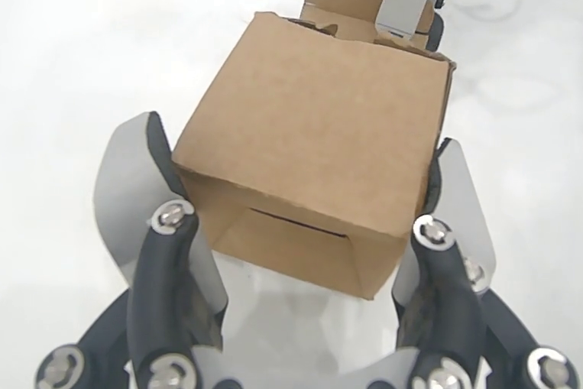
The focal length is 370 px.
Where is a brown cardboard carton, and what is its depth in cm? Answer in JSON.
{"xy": [304, 152], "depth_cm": 11.8}
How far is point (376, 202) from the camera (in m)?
0.110
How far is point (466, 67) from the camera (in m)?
0.265
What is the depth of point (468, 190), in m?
0.107
